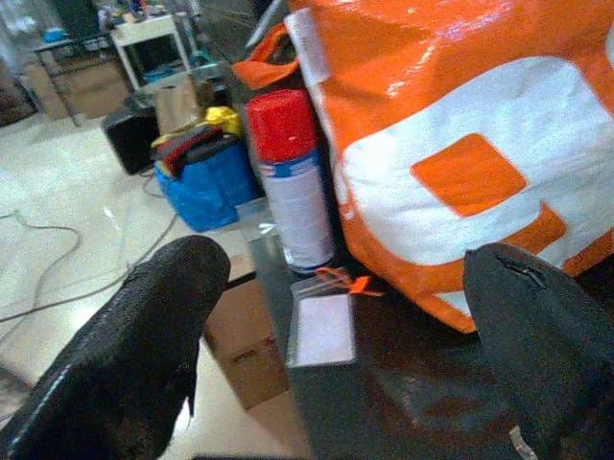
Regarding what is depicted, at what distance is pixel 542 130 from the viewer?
256 mm

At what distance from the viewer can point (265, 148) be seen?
1.206ft

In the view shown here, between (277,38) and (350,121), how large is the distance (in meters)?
0.166

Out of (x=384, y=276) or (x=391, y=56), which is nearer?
(x=391, y=56)

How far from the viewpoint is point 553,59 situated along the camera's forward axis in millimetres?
235

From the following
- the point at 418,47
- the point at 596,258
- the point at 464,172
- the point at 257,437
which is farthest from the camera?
the point at 257,437

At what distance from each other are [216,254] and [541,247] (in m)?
0.296

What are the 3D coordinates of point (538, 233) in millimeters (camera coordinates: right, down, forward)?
(178, 1, 299)

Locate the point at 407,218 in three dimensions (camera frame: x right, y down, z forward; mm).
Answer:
(76, -10, 297)

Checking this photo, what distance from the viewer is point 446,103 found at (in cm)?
24.5

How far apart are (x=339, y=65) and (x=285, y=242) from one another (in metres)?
0.226

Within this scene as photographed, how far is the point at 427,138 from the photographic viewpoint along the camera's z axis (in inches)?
10.17

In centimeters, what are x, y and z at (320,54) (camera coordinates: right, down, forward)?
(0.9, -12.5, 27.3)

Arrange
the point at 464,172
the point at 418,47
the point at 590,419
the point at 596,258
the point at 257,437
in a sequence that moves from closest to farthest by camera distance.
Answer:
the point at 590,419
the point at 418,47
the point at 464,172
the point at 596,258
the point at 257,437

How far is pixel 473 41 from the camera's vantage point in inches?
8.94

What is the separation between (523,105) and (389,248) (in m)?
0.143

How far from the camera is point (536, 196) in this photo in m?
0.281

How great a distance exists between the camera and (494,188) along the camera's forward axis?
0.893ft

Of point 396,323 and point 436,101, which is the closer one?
point 436,101

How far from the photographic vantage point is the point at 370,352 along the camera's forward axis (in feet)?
1.172

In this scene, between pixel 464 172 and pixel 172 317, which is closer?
pixel 172 317

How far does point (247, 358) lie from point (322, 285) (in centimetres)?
52.0

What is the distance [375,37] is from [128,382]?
0.798 ft
